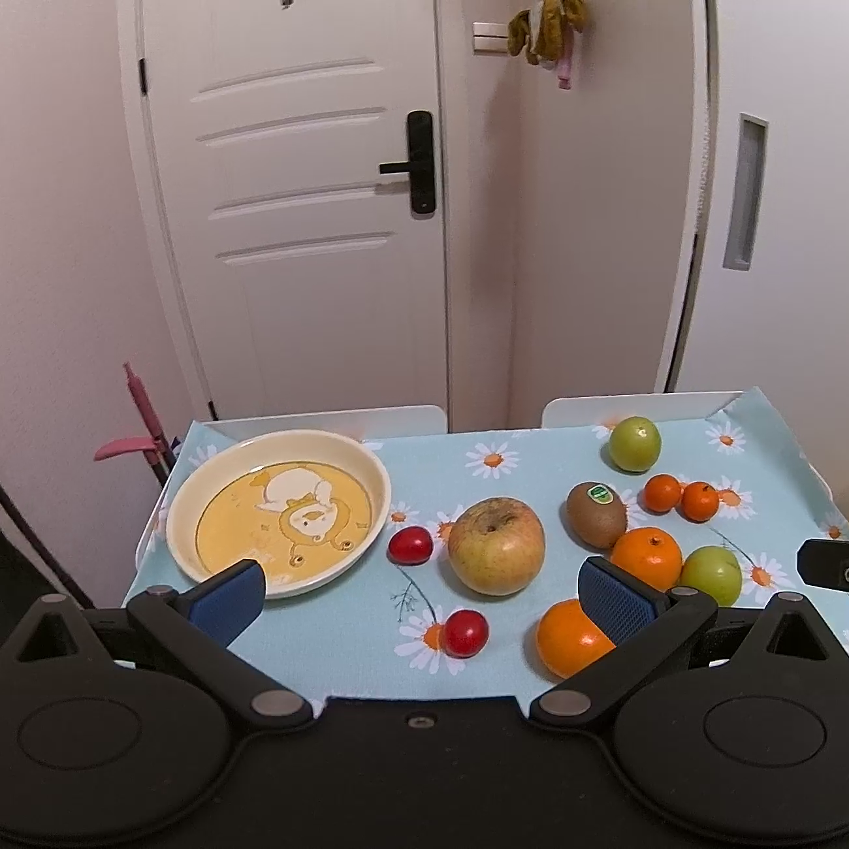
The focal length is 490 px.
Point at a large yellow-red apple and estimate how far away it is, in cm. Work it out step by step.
Pixel: (496, 545)
Edges: (453, 571), (541, 523)
Size in pixels = √((541 − 453)² + (571 − 523)²) = 100 px
True size ≈ 7.1 cm
Distance from the camera = focal length × true size ÷ size in pixels = 490 × 7.1 ÷ 100 = 34.8 cm
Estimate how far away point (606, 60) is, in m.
0.494
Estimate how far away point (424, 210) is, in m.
1.141
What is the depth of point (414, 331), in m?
1.369
